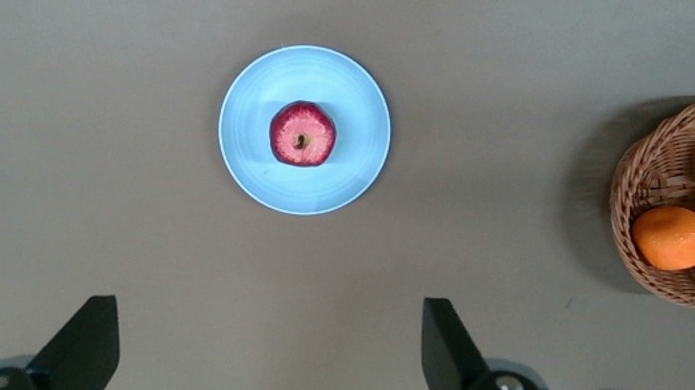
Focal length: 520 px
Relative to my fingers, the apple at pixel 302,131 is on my right.
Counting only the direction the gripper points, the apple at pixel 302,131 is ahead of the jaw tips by 37.9 cm.
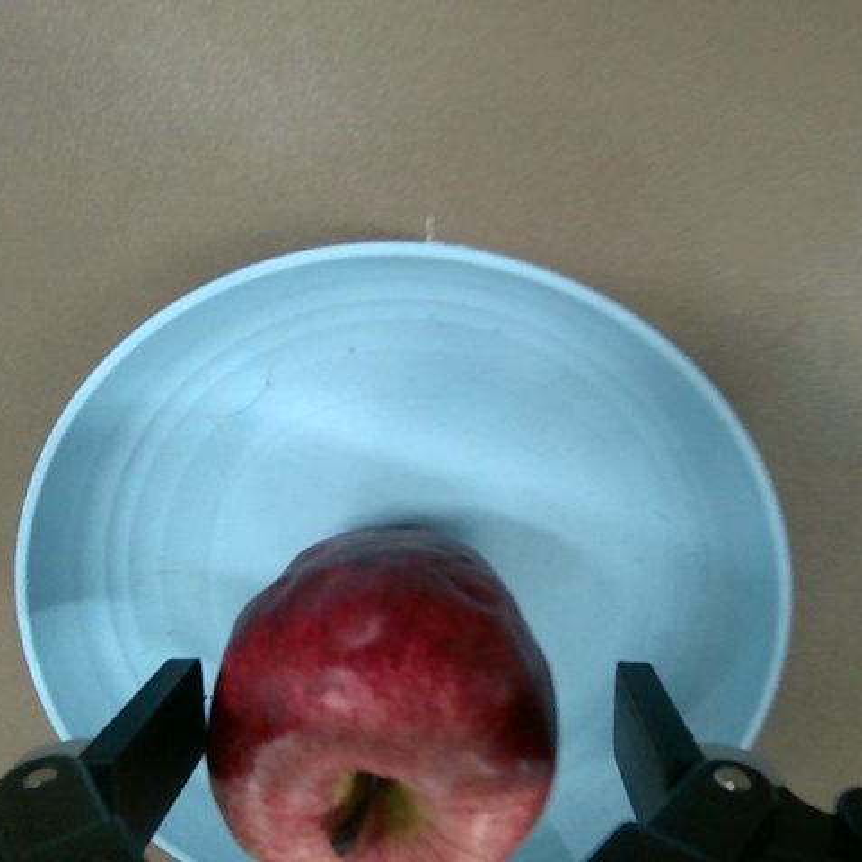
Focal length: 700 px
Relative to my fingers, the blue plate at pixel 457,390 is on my right.
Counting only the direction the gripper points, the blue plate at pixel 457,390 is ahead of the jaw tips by 2.6 cm.
